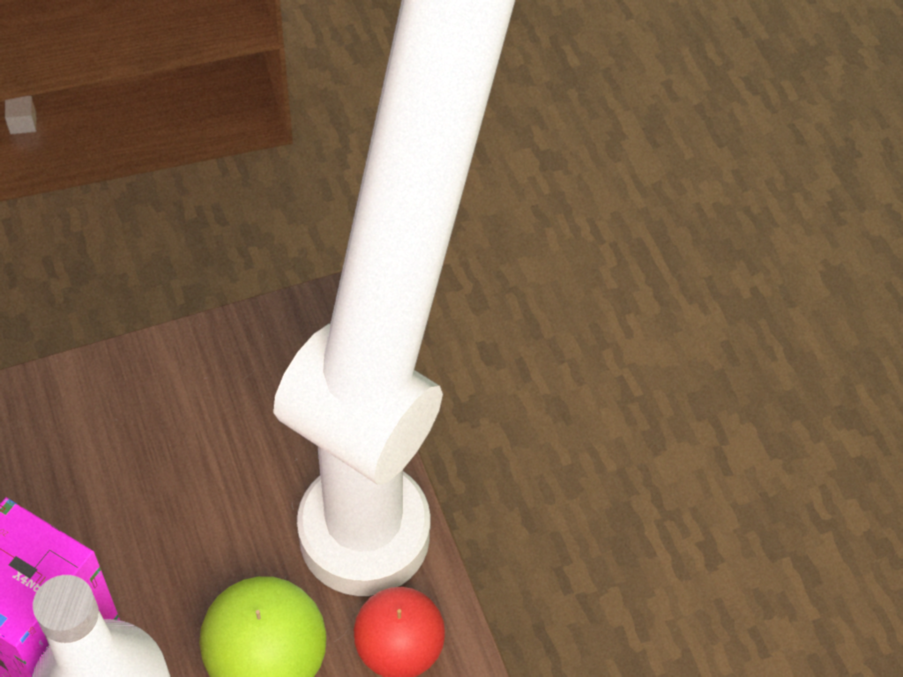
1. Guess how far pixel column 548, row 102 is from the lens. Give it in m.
approximately 2.36 metres
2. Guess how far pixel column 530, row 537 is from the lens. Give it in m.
approximately 2.00 metres
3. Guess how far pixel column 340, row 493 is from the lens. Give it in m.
approximately 1.06 metres
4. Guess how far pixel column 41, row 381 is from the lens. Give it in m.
approximately 1.24 metres
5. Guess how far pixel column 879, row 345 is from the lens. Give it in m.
approximately 2.16 metres
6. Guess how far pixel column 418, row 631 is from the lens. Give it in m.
approximately 1.08 metres
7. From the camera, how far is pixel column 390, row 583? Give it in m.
approximately 1.14 metres
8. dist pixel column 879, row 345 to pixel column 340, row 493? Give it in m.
approximately 1.27 metres
